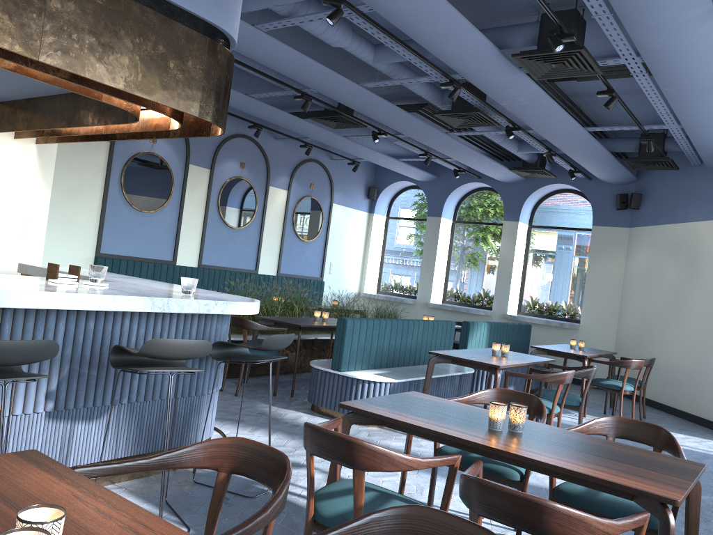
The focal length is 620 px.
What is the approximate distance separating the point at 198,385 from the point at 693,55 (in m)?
4.44

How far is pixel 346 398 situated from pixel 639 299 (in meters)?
5.99

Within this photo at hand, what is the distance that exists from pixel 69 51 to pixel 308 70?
3560 millimetres

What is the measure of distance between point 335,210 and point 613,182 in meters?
5.08

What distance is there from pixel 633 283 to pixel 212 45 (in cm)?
810

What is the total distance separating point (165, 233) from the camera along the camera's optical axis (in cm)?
905

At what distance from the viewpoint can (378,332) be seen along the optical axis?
611 cm

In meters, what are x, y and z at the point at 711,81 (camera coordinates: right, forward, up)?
(3.06, 5.32, 1.60)

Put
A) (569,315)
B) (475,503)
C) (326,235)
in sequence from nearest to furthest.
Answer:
(475,503) → (569,315) → (326,235)

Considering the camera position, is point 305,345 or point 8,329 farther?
point 305,345

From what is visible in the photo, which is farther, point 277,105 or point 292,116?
point 277,105

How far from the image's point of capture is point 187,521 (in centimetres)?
316

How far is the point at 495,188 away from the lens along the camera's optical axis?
11.5m

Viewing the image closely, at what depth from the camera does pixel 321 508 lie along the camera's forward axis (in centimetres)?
236

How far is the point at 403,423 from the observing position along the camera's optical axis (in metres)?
2.68

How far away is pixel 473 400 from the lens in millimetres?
3699

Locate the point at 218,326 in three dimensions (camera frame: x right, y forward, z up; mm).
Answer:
(-902, 4028, -384)

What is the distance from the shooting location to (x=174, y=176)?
907 centimetres

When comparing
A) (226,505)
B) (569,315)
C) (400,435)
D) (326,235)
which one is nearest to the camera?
(226,505)

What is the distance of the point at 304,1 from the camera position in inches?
213

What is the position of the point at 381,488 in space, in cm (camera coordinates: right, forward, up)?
(11, 260, -93)

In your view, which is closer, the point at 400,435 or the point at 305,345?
the point at 400,435

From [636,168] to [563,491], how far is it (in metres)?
7.10
